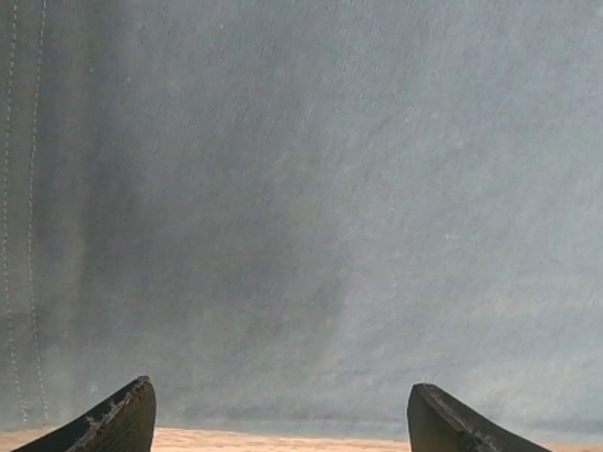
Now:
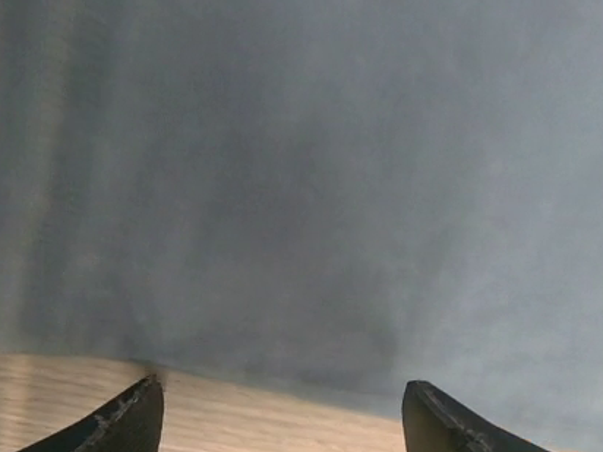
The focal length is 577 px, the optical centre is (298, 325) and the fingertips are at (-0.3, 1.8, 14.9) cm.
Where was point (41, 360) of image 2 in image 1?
[21, 436]
